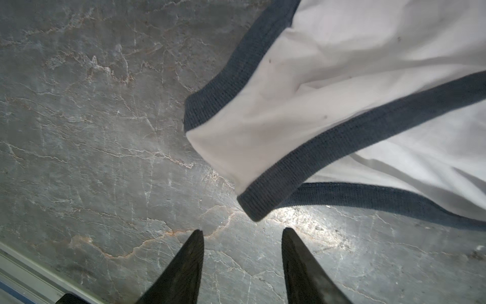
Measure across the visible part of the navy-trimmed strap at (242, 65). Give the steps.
Physical span ≈ 1.9 cm
Edge pixels: (231, 55), (252, 74)
Span in pixels = sqrt((252 - 231)^2 + (74 - 55)^2) = 28 px
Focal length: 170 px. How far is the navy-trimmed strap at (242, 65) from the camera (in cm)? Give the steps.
Depth = focal length * physical span / span in pixels = 170 * 1.9 / 28 = 11.5 cm
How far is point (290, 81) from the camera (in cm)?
11.4
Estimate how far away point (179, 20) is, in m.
0.121
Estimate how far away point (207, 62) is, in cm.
12.3
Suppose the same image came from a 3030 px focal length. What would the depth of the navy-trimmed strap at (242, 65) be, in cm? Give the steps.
Depth = focal length * physical span / span in pixels = 3030 * 1.9 / 28 = 205.6 cm
